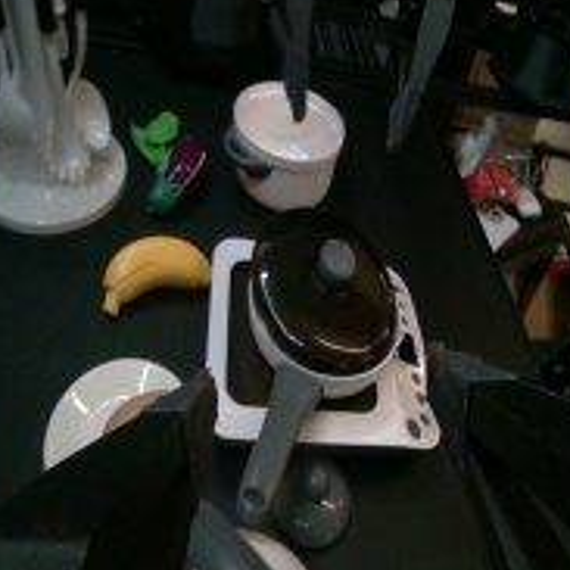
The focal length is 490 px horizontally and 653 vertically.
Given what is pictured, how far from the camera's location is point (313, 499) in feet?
0.99

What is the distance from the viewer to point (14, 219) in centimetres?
40.8

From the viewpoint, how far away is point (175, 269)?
38.8 centimetres

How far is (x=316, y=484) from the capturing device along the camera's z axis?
302 millimetres

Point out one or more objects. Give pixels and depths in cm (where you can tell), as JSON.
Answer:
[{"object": "banana", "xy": [157, 269], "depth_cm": 38.3}, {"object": "white rack", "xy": [38, 138]}]

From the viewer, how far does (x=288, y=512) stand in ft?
0.99

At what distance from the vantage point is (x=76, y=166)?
43.6cm
